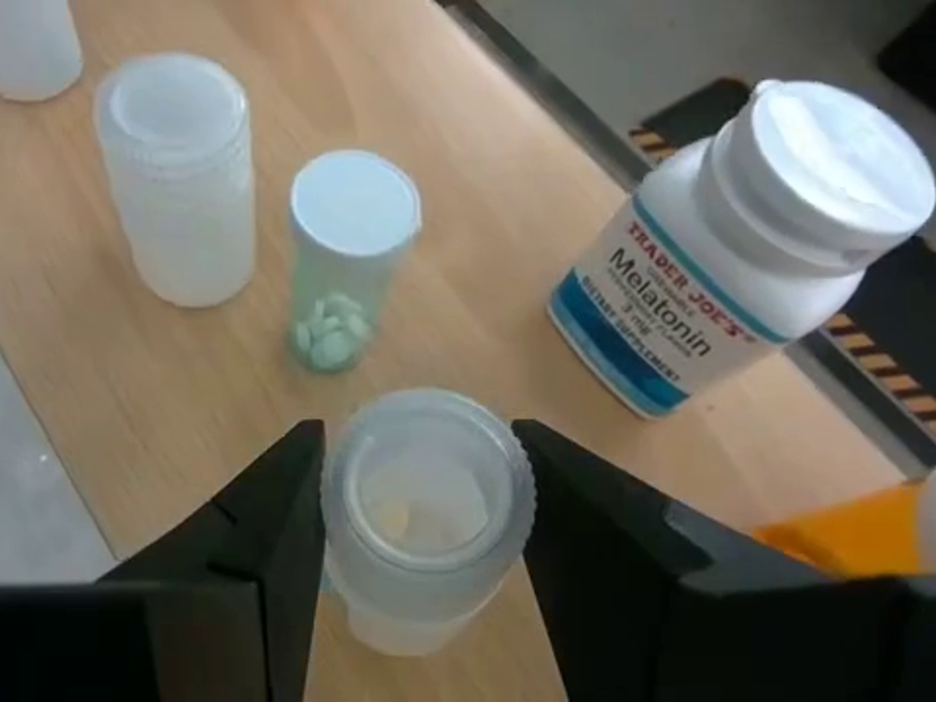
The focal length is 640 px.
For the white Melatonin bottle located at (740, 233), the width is 4.7 centimetres.
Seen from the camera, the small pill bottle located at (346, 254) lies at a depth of 12.0 centimetres.
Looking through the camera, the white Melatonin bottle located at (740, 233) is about 12.5 centimetres away.
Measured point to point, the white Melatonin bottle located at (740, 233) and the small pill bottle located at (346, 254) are 7.8 centimetres apart.
